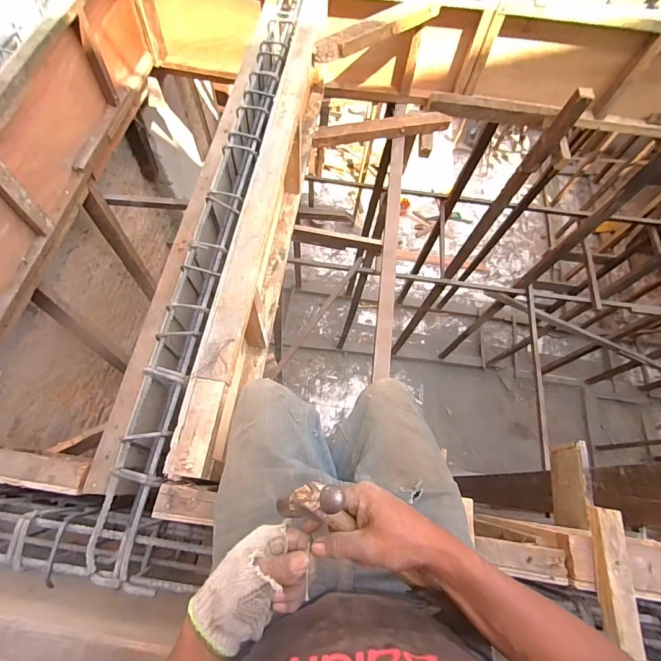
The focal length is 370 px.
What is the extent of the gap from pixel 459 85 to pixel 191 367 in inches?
61.27

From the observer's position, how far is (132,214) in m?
2.064

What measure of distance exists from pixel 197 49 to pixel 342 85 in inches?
25.29

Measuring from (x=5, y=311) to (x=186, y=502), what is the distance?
95.8cm

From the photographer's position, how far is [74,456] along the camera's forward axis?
1.084m

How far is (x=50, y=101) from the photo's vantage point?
1.086 m

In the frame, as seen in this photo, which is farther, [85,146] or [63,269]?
[63,269]

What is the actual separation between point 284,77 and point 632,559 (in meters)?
1.315

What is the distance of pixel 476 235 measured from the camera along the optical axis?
2203mm

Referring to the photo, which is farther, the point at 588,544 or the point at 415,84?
the point at 415,84

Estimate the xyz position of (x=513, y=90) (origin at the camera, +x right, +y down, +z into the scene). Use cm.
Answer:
(74.8, -99.3, 150.4)

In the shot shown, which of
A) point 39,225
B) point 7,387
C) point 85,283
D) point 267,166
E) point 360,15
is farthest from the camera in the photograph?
point 85,283

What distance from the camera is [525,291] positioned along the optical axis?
261.8 cm

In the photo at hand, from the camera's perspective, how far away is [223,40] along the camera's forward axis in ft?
4.913

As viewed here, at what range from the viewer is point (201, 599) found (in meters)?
0.388

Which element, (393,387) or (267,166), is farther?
(267,166)

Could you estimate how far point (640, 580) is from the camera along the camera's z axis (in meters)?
0.617

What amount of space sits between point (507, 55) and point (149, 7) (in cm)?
138.8

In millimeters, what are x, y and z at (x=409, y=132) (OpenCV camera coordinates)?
(325, -827, 1515)

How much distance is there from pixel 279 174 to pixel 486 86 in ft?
3.776

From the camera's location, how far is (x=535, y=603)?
368 millimetres

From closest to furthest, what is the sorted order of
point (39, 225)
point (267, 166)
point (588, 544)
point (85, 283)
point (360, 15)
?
1. point (588, 544)
2. point (267, 166)
3. point (39, 225)
4. point (360, 15)
5. point (85, 283)

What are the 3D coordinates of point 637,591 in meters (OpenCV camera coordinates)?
(0.471, 0.398, 0.613)
